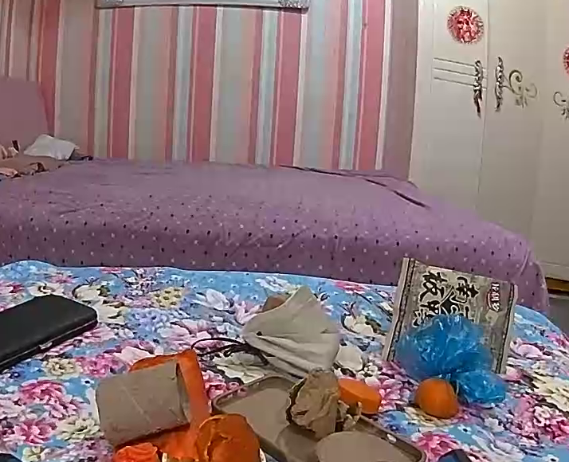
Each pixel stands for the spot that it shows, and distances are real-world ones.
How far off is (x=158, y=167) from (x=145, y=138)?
2.844 ft

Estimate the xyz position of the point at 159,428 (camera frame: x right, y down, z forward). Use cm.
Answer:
(-7.4, 11.8, 27.3)

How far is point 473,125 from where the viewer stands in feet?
8.164

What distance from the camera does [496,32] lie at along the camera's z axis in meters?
2.400

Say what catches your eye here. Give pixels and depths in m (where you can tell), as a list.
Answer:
- cardboard tube (143, 405): 0.275 m
- long grey-brown tray (274, 408): 0.348 m
- whole small orange (436, 397): 0.356 m
- crumpled blue plastic bag (447, 356): 0.376 m
- printed packet (455, 304)
- crumpled brown paper wad (318, 402): 0.303 m

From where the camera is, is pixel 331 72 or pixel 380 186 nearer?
pixel 380 186

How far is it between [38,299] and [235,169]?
2013mm

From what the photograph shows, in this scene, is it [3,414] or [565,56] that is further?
[565,56]

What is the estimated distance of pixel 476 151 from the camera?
98.96 inches

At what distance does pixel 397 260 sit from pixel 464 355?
807 mm

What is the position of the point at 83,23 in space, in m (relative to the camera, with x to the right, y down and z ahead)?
(-1.257, -1.425, 2.866)

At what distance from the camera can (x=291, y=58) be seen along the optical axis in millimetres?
2989

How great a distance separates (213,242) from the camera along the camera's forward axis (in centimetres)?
113.9

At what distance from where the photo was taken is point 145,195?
137.2 cm

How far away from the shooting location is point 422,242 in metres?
1.168

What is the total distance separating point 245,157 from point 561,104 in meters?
1.971

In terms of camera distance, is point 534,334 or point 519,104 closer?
point 534,334

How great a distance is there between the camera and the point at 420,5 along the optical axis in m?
2.371
